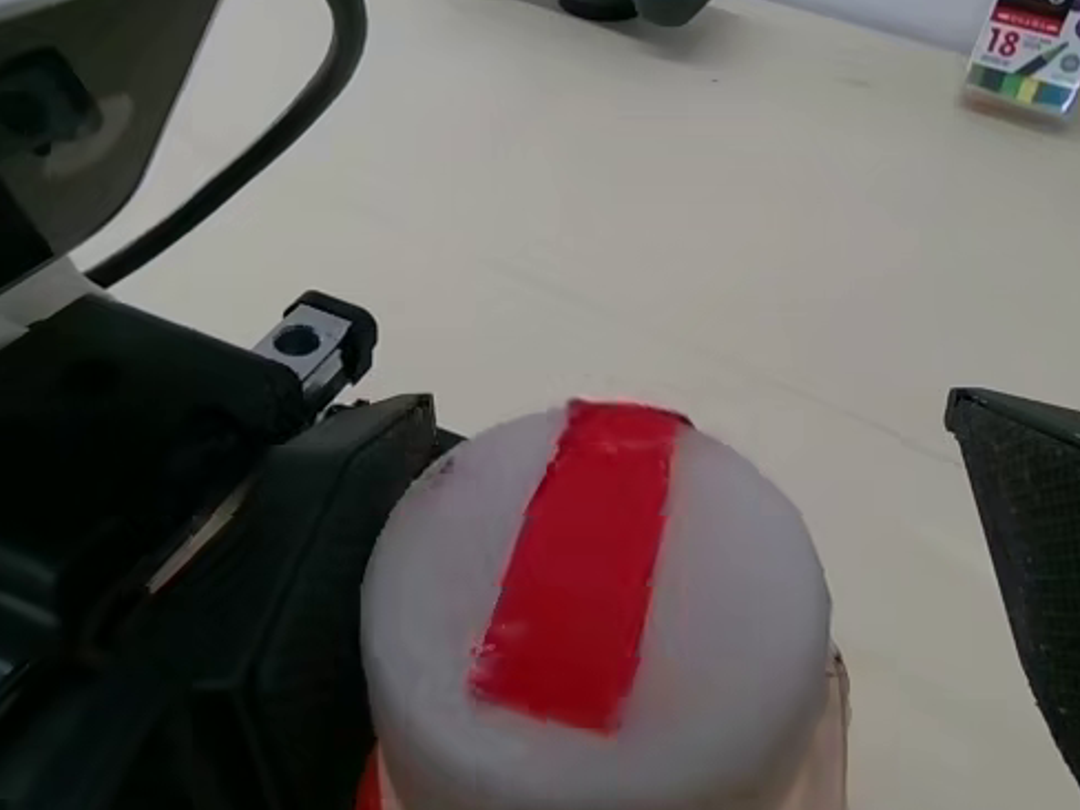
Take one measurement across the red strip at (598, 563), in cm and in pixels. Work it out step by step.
Physical size ≈ 1.2 cm
Edges: (518, 537), (652, 581)
Size in the image = √((652 - 518)² + (581 - 537)²) = 141 px
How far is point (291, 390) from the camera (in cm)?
12.6
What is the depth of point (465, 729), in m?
0.062
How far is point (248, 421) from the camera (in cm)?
11.7
